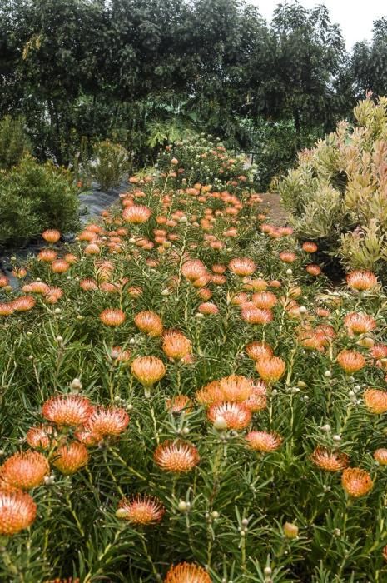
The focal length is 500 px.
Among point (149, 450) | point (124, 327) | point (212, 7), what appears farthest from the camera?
point (212, 7)

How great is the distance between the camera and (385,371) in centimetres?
183

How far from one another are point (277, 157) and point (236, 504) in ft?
43.1

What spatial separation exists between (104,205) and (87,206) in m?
0.76

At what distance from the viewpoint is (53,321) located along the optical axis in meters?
1.91

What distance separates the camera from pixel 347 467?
4.16 feet

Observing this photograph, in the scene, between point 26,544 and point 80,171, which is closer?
point 26,544

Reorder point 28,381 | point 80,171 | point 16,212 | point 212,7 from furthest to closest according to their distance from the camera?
1. point 212,7
2. point 80,171
3. point 16,212
4. point 28,381

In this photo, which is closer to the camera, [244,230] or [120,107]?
[244,230]

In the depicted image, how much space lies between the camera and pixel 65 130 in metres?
12.4

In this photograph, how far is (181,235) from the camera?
308cm

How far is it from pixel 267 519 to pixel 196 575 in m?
0.52

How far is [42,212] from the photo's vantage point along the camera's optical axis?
5.44 m

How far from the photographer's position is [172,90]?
12.7 meters

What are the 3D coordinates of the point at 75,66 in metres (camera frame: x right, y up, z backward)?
(-2.82, 5.38, -11.93)

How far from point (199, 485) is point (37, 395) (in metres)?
0.68

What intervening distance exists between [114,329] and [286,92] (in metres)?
12.9

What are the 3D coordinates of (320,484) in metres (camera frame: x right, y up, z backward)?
(0.31, -0.48, -1.24)

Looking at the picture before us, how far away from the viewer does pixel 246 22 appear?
12.7 metres

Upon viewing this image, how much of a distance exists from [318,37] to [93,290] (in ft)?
44.8

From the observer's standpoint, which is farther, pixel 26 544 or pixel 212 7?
pixel 212 7

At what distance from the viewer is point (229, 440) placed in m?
0.99

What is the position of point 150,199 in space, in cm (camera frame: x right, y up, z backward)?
(-48, 101, -548)
